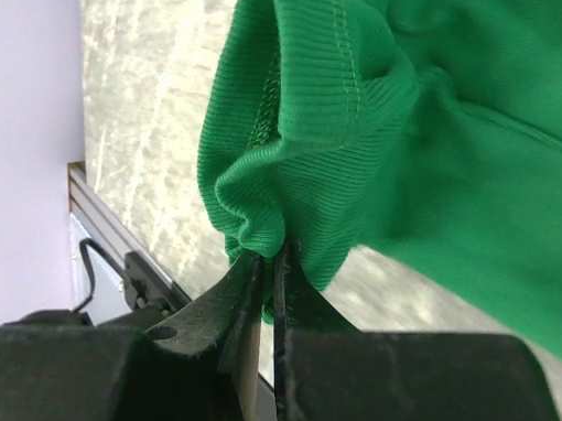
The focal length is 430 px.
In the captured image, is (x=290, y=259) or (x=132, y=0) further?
(x=132, y=0)

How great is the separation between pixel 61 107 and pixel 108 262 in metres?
0.212

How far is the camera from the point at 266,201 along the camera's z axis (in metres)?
0.137

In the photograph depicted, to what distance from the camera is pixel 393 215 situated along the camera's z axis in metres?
0.194

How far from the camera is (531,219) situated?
0.514ft

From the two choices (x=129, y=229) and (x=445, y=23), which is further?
(x=129, y=229)

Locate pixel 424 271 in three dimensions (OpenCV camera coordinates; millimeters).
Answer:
(65, 27, 194)

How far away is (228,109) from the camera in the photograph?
0.130 meters

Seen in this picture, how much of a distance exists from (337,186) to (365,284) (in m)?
0.114

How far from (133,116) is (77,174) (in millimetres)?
209

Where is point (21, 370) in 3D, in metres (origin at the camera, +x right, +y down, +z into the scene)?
(-0.019, 0.012, 0.032)

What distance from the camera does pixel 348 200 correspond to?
0.452 feet

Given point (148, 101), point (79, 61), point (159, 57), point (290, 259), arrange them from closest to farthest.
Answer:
point (290, 259) < point (159, 57) < point (148, 101) < point (79, 61)

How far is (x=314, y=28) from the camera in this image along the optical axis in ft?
0.352

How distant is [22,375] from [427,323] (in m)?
0.203

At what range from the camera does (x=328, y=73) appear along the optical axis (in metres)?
0.108

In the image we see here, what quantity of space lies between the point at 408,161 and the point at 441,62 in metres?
0.042

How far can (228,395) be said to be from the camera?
0.062 metres

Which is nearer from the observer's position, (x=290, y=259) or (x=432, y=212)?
(x=290, y=259)

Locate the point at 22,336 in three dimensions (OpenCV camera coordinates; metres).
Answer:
(-0.020, 0.010, 0.034)

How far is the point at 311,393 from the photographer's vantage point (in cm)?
3.1

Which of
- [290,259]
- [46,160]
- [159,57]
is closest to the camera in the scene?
[290,259]

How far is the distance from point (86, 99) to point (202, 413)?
1.655 ft
